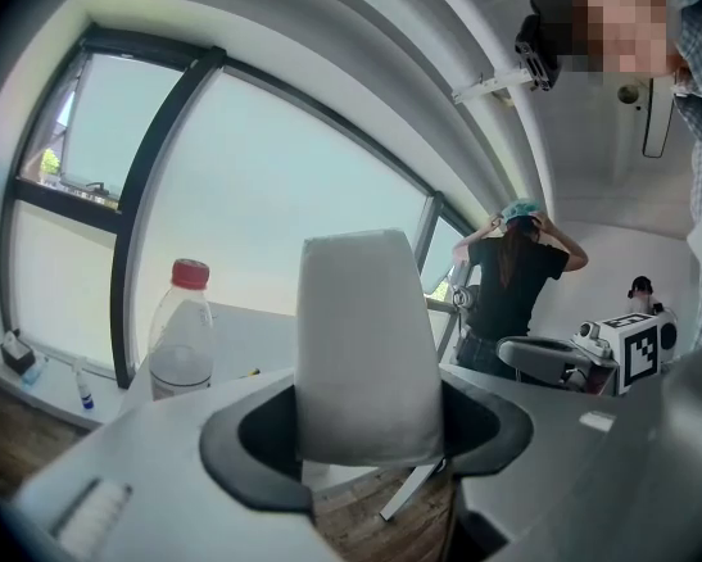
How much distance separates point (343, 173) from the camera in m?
1.05

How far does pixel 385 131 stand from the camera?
0.88 m

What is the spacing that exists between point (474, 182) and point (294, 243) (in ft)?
4.25

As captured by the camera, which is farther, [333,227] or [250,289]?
[333,227]

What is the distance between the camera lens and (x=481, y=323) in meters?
0.73

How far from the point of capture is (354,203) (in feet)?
3.72

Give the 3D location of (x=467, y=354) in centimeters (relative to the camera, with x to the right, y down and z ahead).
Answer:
(51.7, 33.9, 75.0)

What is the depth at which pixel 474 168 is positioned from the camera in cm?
110.6

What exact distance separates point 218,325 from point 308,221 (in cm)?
71.8

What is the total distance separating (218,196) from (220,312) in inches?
22.67

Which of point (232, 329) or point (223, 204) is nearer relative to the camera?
point (232, 329)

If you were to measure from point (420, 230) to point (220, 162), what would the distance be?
4.474ft

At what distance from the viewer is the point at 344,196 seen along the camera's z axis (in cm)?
108.8

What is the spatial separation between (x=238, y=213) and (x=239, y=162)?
0.24 meters

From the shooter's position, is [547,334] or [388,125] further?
[547,334]

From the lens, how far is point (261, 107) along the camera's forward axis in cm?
72.5

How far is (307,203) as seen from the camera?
0.99 m

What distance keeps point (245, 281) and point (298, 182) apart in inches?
22.60

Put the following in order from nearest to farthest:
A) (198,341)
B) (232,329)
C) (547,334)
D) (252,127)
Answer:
(198,341), (232,329), (252,127), (547,334)

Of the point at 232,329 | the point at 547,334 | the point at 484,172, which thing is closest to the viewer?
the point at 232,329

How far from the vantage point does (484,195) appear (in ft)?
4.13

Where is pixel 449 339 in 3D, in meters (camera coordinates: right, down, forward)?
(1.099, 0.669, 1.964)

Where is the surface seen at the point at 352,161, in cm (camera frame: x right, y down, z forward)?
(-0.4, -72.0, 104.8)
